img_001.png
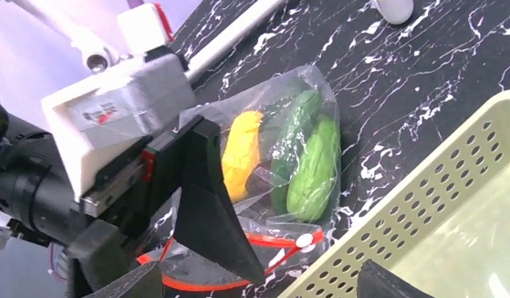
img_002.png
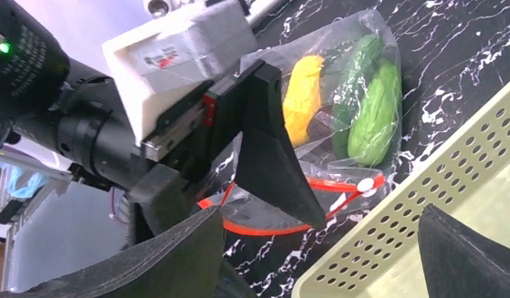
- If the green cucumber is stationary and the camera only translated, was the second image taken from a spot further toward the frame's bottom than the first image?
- yes
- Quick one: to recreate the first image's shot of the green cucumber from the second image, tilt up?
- yes
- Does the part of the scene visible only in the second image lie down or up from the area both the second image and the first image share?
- down
